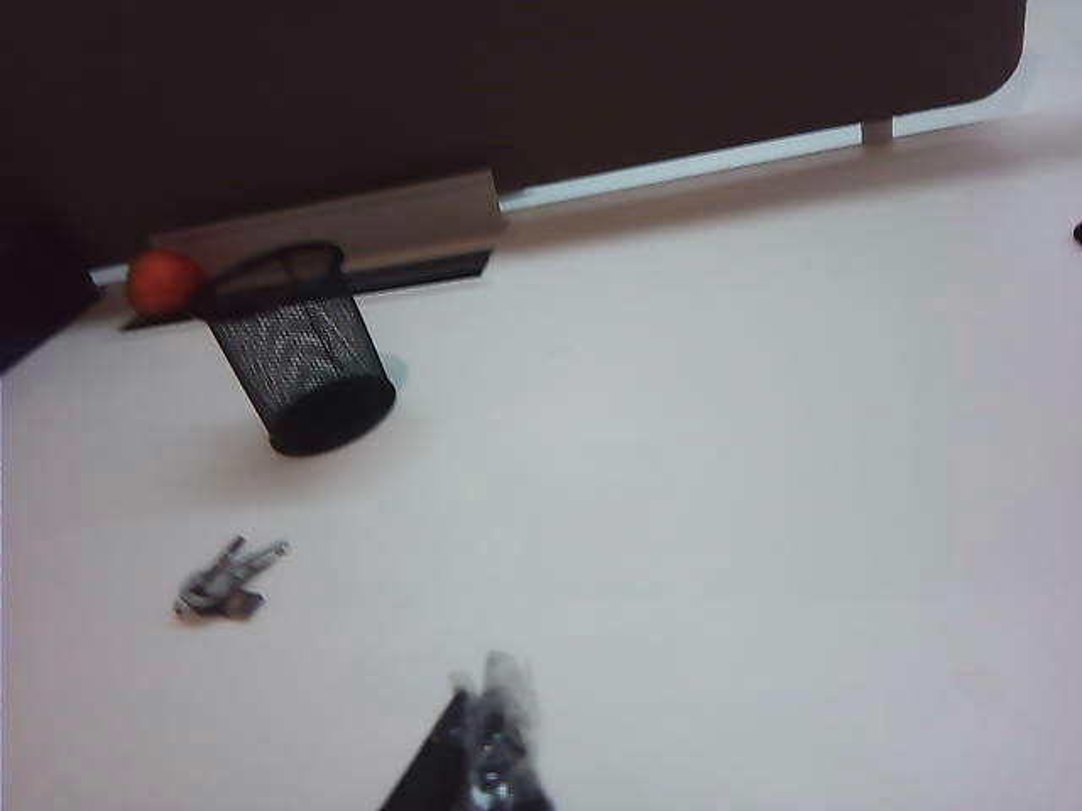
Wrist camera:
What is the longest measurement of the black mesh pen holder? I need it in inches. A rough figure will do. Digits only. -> 5
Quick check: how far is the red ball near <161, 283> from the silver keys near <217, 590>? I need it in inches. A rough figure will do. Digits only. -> 18
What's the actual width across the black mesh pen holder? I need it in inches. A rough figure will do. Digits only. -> 3
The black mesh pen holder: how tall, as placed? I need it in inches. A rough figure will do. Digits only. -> 4
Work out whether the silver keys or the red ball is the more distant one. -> red ball
